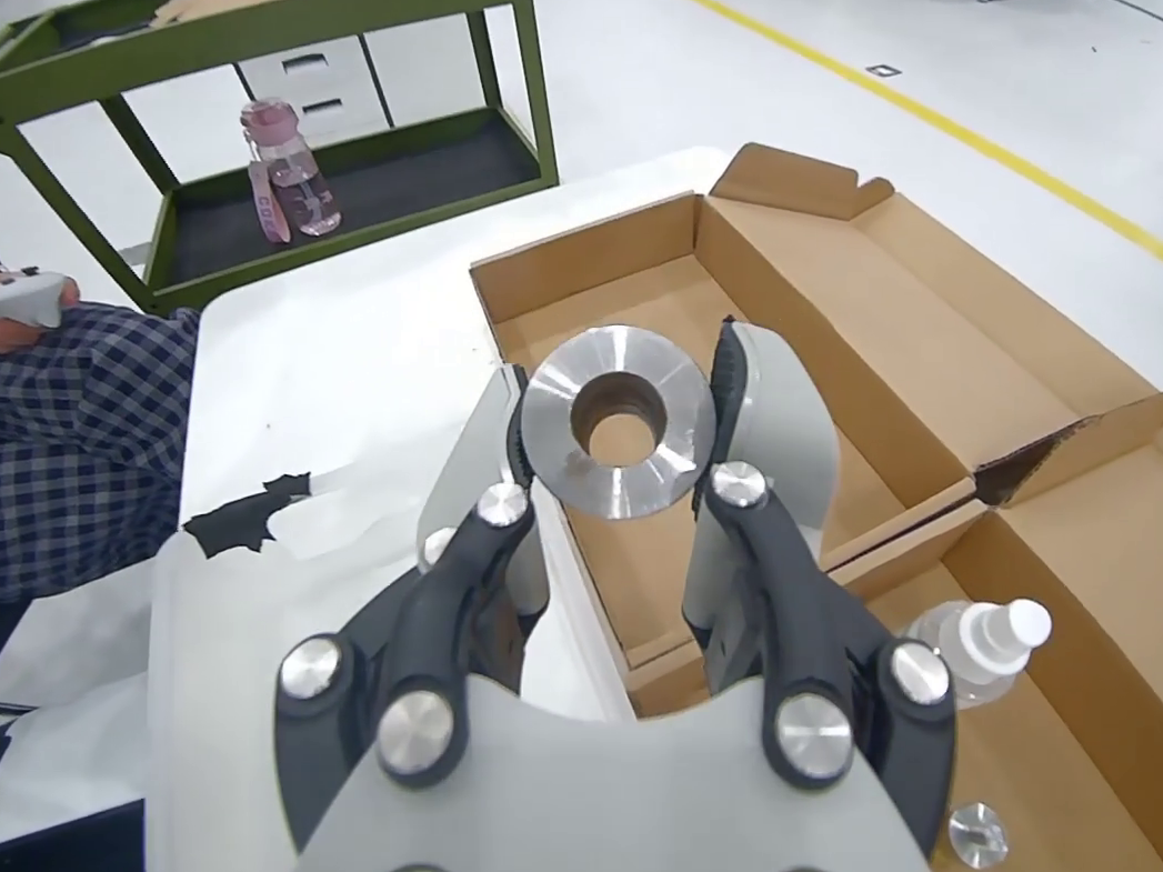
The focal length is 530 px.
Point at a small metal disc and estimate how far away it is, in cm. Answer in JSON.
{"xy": [981, 837], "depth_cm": 20.1}
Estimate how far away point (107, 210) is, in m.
1.845
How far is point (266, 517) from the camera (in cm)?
27.9
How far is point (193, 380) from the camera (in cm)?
50.6
